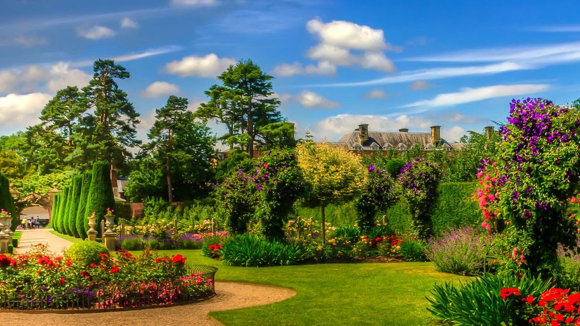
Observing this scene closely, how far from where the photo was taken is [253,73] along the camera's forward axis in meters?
48.4

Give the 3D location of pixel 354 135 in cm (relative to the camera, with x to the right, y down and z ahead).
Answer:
(721, -301, 6882)

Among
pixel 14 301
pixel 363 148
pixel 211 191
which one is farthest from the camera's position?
pixel 363 148

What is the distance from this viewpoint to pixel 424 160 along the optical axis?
792 inches

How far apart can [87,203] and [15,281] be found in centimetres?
1882

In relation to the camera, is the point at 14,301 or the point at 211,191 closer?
the point at 14,301

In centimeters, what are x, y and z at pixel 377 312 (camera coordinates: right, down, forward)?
(149, 255, 1050)

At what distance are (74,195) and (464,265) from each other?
23.8 m

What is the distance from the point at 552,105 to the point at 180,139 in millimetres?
37676

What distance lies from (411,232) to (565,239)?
11.9 m

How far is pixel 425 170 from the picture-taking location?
1940 cm

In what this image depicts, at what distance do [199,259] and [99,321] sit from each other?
987cm

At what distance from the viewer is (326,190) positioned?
20957mm

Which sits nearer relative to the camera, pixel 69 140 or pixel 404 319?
pixel 404 319

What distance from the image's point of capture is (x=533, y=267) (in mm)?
9179

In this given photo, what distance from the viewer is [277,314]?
34.5ft

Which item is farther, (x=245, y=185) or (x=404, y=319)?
(x=245, y=185)

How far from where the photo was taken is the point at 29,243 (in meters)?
29.3

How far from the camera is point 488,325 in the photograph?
8247 millimetres

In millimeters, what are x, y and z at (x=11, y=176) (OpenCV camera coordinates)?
(-24366, 1256, 58022)

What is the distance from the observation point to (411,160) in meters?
20.1

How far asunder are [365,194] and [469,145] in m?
9.84

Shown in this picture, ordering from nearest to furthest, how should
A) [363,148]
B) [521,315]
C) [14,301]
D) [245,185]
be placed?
1. [521,315]
2. [14,301]
3. [245,185]
4. [363,148]
